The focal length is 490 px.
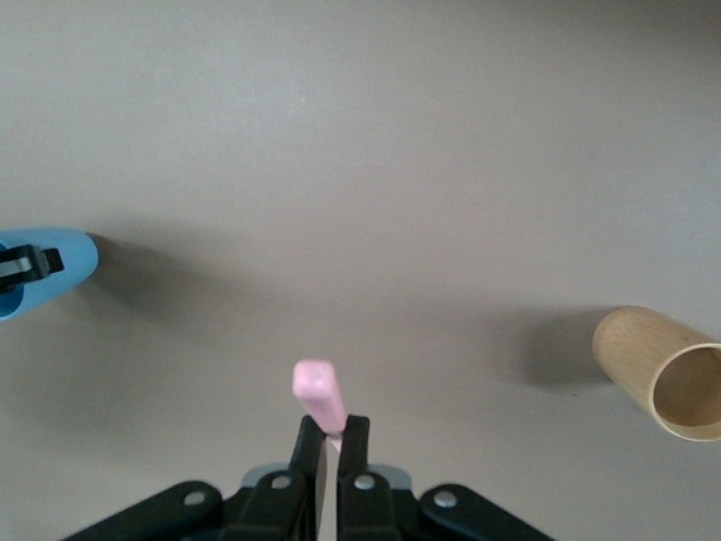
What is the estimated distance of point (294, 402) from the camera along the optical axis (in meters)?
0.539

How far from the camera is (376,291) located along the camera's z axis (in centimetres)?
50.9

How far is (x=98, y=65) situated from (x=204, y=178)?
159 mm

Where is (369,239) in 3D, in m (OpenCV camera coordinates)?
(0.010, -0.032, 0.502)

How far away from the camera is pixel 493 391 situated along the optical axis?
1.678 feet

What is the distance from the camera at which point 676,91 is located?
0.447 m

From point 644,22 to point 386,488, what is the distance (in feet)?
1.641

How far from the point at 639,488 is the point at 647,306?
0.651 ft

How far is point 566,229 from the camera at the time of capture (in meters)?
0.478

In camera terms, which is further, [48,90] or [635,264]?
[48,90]

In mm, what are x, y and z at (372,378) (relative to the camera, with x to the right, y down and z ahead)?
(13, 116, 524)

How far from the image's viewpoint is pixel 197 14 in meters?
0.486

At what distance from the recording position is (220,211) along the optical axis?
1.688ft

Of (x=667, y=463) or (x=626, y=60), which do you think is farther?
(x=667, y=463)

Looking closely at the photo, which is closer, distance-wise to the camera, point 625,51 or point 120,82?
point 625,51

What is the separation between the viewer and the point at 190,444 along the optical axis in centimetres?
56.1

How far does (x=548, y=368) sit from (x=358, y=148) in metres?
0.297
